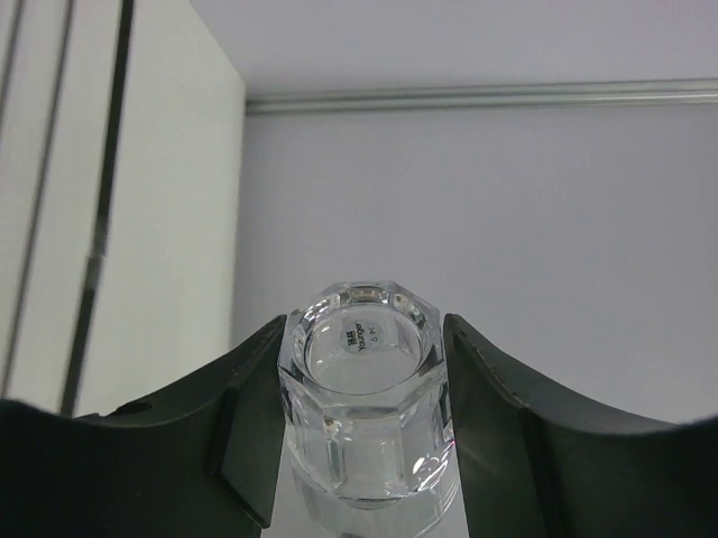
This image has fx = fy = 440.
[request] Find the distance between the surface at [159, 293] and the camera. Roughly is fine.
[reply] 52 cm
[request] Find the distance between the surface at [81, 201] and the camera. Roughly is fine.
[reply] 39 cm
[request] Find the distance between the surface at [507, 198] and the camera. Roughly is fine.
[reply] 75 cm
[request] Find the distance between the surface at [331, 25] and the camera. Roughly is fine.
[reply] 62 cm
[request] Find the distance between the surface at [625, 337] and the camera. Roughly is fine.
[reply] 70 cm
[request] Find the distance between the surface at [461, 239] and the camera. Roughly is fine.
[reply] 75 cm
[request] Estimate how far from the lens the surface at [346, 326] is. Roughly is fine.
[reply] 13 cm
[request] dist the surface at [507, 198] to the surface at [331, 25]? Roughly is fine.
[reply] 39 cm
